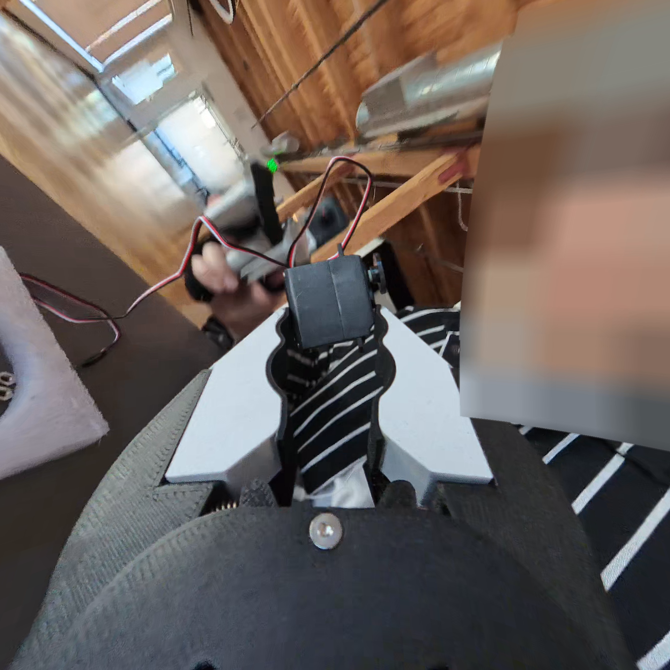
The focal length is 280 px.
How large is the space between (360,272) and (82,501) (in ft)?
0.520

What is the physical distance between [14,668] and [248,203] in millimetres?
239

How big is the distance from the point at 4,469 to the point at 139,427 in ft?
0.241

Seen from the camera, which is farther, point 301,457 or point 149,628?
point 301,457

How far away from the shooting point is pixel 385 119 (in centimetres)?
259.3

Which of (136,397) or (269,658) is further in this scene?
(136,397)

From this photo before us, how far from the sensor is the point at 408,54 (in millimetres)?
2800

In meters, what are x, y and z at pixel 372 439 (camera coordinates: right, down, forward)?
(0.010, 0.028, 0.075)

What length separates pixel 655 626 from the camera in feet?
0.427

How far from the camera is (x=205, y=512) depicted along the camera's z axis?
0.186ft

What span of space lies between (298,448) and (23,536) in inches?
8.32

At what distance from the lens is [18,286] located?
0.148 meters

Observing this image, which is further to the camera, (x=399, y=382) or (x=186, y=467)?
(x=399, y=382)

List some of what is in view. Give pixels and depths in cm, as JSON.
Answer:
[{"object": "black servo", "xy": [328, 303], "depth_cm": 13.3}]

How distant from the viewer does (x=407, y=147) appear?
298.6cm

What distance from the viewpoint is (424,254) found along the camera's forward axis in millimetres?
4287

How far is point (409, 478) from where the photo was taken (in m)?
0.067

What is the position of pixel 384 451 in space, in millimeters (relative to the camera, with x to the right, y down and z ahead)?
(12, 29, 71)
